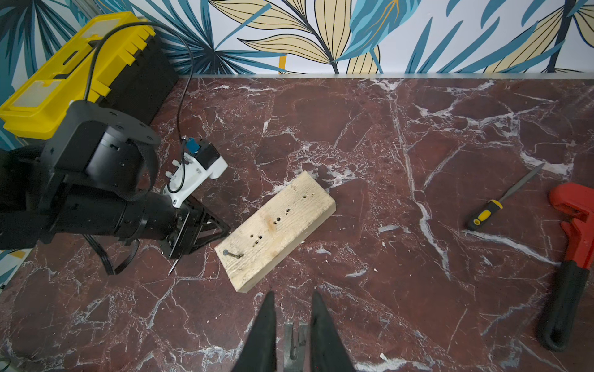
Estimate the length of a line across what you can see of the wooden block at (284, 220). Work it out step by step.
Actual span ≈ 20.0 cm
Edge pixels: (227, 273), (321, 187)
Span in the image = sqrt((321 - 227)^2 + (273 - 187)^2) = 127 px
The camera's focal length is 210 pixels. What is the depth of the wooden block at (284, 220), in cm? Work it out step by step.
Distance = focal length * actual span / span in the image = 210 * 20.0 / 127 = 33.1 cm
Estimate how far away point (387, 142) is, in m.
0.419
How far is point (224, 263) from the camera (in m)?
0.337
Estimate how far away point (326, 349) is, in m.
0.060
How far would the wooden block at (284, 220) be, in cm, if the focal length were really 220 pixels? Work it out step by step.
Distance = focal length * actual span / span in the image = 220 * 20.0 / 127 = 34.6 cm
